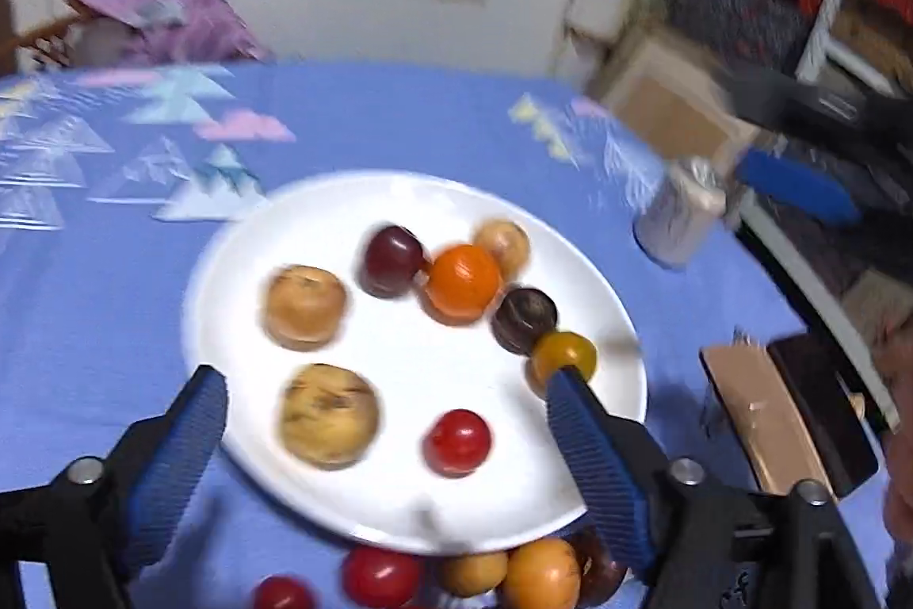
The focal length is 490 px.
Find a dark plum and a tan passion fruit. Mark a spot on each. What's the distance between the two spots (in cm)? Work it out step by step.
Dark plum: pixel (391, 260), depth ≈ 28.2 cm
Tan passion fruit: pixel (505, 240), depth ≈ 30.8 cm
Offset across the image ≈ 7.4 cm
Depth offset = 30.8 - 28.2 = 2.6 cm
Total distance = √(offset across the image² + depth offset²) = √(7.4² + 2.6²) = 7.8 cm
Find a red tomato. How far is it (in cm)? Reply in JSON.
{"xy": [457, 442], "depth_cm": 20.7}
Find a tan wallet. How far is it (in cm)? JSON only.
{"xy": [766, 423], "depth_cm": 26.7}
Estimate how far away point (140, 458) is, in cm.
7.6
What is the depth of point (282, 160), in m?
0.405
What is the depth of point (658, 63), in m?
1.252
